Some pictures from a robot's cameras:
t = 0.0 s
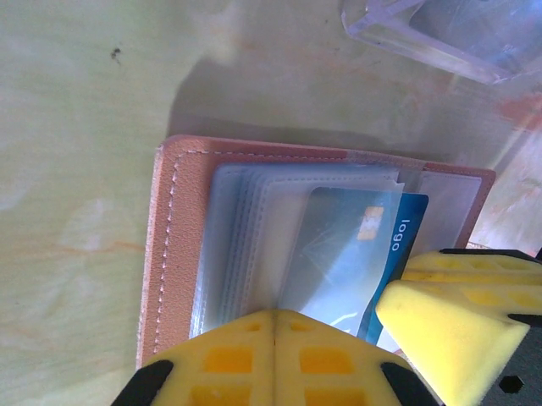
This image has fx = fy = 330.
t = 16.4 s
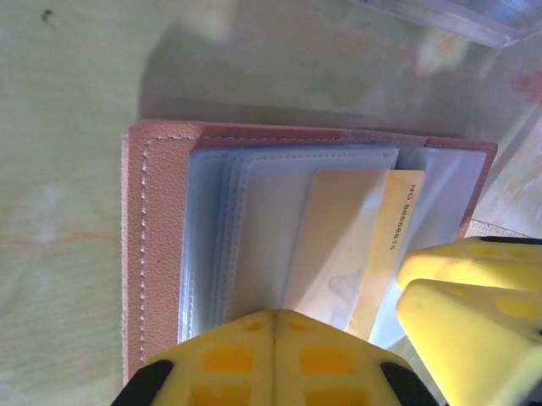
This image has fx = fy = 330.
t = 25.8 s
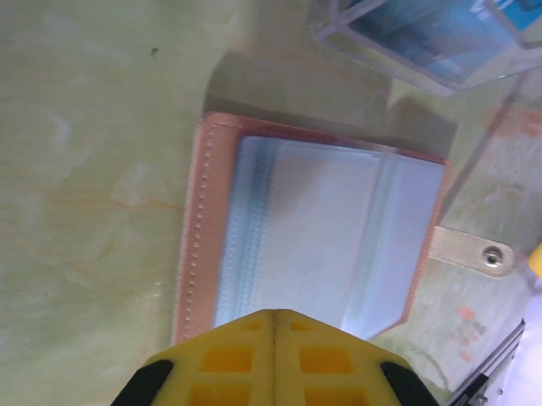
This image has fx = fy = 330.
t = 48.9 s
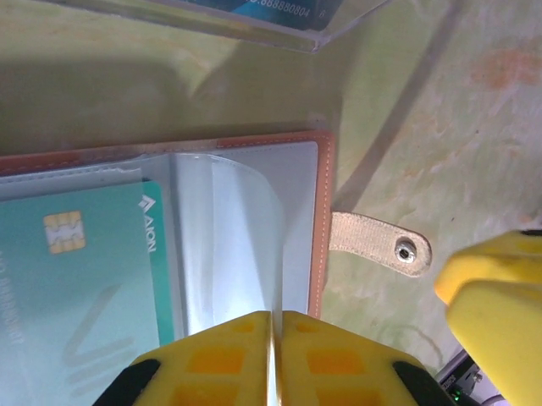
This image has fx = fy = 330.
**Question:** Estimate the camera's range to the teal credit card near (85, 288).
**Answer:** I'd say 94 millimeters.

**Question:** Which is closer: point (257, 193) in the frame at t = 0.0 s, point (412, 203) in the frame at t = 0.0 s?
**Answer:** Going with point (257, 193) in the frame at t = 0.0 s.

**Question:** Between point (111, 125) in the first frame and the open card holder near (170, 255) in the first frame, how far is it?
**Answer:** Estimated: 31 millimeters.

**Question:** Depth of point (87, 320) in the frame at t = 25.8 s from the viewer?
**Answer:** Depth: 89 millimeters.

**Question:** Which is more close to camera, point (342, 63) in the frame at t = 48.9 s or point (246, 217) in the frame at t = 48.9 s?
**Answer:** The closer one is point (246, 217) in the frame at t = 48.9 s.

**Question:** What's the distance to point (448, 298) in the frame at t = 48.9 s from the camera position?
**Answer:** That's 107 millimeters.

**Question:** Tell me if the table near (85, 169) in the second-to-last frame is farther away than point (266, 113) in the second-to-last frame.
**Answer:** no

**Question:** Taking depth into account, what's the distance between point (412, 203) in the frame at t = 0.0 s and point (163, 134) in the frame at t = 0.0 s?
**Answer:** Around 81 millimeters.

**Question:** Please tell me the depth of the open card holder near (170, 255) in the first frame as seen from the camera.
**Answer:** Its depth is about 76 millimeters.

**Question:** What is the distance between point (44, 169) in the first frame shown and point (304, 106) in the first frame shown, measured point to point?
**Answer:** The distance is about 61 millimeters.

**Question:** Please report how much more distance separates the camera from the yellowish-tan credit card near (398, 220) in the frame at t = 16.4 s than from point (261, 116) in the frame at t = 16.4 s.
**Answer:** The yellowish-tan credit card near (398, 220) in the frame at t = 16.4 s is 34 millimeters farther back.

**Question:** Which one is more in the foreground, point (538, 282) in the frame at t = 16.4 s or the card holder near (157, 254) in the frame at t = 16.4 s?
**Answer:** That would be the card holder near (157, 254) in the frame at t = 16.4 s.

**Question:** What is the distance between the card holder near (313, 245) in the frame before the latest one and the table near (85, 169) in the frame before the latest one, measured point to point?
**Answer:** 77 millimeters

